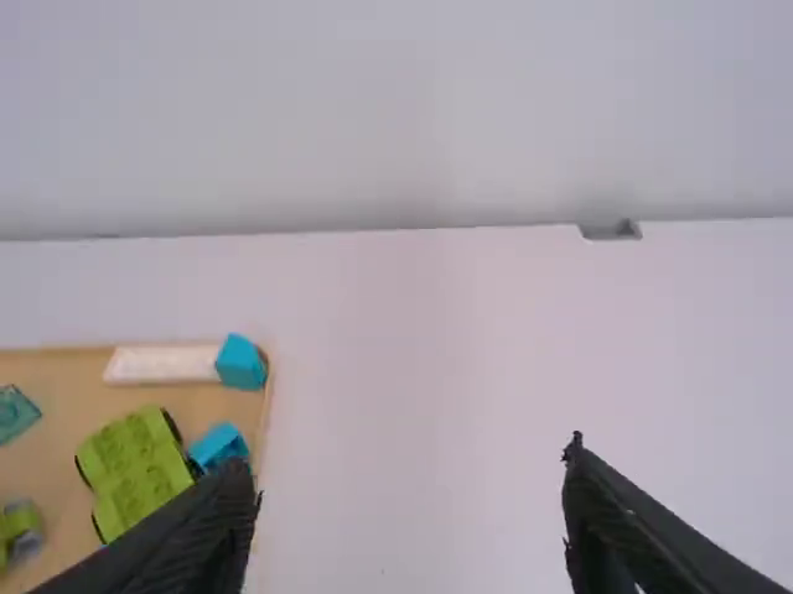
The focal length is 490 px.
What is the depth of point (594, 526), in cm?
7.9
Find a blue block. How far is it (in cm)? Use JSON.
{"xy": [219, 447], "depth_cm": 32.1}
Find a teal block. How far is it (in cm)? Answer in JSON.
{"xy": [242, 361], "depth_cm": 37.0}
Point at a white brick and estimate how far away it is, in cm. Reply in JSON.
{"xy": [159, 364], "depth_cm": 38.9}
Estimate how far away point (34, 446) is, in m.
0.352
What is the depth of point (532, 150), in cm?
50.7
